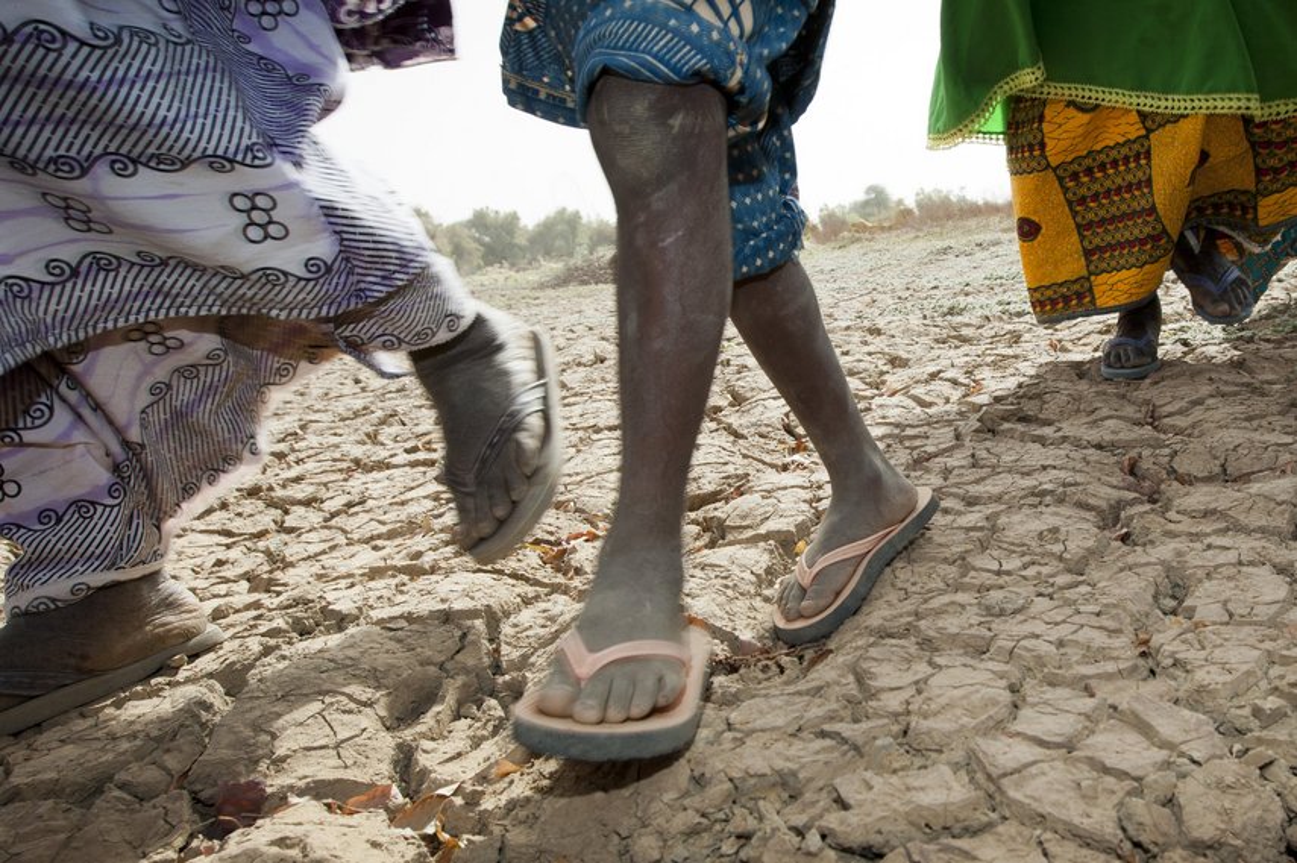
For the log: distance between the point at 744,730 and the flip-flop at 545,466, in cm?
The distance is about 26.8 cm.
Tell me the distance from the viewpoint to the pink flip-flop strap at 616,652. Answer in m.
Its depth is about 0.929 m.
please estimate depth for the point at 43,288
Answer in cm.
109.5 cm.
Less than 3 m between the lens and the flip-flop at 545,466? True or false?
true
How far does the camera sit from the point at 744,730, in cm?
It's about 101.3 cm away.
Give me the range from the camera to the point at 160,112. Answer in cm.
104.3 cm.
